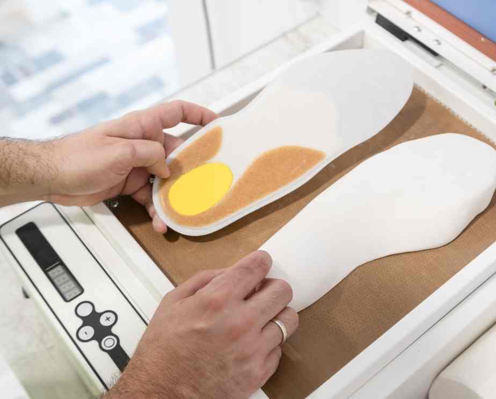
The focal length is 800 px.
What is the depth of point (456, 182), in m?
0.652
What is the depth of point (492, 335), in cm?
65.4
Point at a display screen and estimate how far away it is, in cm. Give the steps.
Position in the image: (49, 261)
Opposite edges: (22, 226), (75, 296)
Size in the image = √((75 - 22)² + (296 - 226)²) = 88 px
Physical size ≈ 7.6 cm
Depth = focal length × physical size / size in the image = 800 × 7.6 / 88 = 69.1 cm
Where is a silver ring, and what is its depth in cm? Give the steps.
Position in the image: (282, 329)
Opposite edges: (275, 317), (285, 341)
Size in the image = √((285 - 275)² + (341 - 317)²) = 26 px
Physical size ≈ 2.0 cm
Depth = focal length × physical size / size in the image = 800 × 2.0 / 26 = 61.5 cm
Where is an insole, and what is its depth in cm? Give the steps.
Position in the image: (280, 137)
Opposite edges: (160, 214), (402, 60)
Size in the image = √((402 - 160)² + (214 - 60)²) = 287 px
Physical size ≈ 25.3 cm
Depth = focal length × physical size / size in the image = 800 × 25.3 / 287 = 70.5 cm
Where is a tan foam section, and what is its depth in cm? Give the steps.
Position in the image: (247, 184)
Opposite edges: (160, 192), (324, 157)
Size in the image = √((324 - 160)² + (192 - 157)²) = 168 px
Physical size ≈ 14.6 cm
Depth = focal length × physical size / size in the image = 800 × 14.6 / 168 = 69.5 cm
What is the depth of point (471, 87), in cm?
74.8
